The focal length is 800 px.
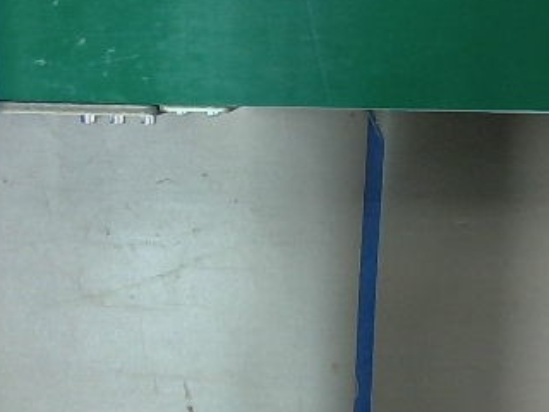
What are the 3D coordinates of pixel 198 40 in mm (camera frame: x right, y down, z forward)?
(-35, -76, 370)

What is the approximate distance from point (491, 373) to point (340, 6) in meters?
0.239

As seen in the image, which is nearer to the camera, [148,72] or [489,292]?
[148,72]

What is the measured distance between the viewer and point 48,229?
465 millimetres

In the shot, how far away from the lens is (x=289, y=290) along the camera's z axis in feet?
1.523

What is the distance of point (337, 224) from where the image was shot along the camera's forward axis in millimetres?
455

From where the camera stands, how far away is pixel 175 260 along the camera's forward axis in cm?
46.4

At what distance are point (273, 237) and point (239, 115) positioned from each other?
7.2 cm

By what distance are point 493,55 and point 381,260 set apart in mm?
144

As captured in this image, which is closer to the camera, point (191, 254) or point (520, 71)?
point (520, 71)

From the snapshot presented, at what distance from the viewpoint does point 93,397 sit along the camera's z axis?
18.99 inches

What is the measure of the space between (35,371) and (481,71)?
1.012 feet

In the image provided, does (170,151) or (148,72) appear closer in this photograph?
(148,72)

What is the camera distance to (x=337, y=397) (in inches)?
18.67

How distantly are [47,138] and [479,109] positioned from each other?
0.786ft

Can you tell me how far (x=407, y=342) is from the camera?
46.6 centimetres

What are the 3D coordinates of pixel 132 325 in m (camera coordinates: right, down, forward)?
(-0.082, 0.069, 0.473)

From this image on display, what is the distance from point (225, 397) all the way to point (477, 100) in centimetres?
23.3

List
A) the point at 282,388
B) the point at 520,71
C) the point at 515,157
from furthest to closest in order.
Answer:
the point at 282,388
the point at 515,157
the point at 520,71

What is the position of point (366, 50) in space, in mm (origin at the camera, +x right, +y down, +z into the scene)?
(43, -72, 366)

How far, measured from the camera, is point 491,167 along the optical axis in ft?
1.457

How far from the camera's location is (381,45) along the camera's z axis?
36.5cm

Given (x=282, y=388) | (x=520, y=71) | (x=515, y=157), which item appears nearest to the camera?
(x=520, y=71)
